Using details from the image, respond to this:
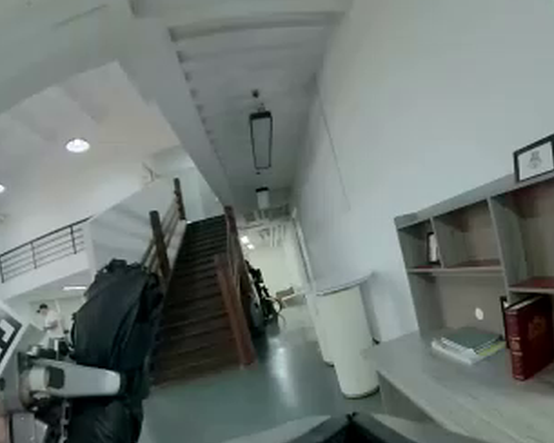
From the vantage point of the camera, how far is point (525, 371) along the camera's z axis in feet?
1.594

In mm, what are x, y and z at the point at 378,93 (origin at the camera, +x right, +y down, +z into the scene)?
(525, -741, 1454)

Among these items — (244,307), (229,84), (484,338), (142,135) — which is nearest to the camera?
(484,338)

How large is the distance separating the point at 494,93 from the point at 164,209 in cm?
603.7

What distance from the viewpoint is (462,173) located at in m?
0.908

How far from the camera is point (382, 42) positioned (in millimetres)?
1309

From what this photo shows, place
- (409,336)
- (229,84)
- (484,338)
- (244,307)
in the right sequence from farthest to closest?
(244,307) > (229,84) > (409,336) > (484,338)

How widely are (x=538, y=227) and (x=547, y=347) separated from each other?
0.386 meters

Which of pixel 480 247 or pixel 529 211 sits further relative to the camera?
pixel 480 247

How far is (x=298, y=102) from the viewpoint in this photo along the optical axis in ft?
9.381

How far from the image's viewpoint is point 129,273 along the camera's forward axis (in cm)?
31.8

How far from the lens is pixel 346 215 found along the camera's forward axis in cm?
239.4

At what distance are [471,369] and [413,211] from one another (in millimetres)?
855

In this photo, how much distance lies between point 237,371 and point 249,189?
3.055m

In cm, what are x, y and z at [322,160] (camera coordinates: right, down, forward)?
(44.1, -62.7, 281.6)

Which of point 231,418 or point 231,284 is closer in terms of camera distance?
point 231,418

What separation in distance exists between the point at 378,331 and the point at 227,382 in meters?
1.650

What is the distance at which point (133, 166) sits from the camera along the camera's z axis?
5.654 m

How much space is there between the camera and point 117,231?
4066mm

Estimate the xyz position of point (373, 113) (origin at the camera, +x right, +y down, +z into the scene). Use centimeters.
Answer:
(53.6, -66.4, 156.7)

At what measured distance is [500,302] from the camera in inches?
29.31

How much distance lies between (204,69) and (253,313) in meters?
3.388

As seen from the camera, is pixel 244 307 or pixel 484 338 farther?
pixel 244 307
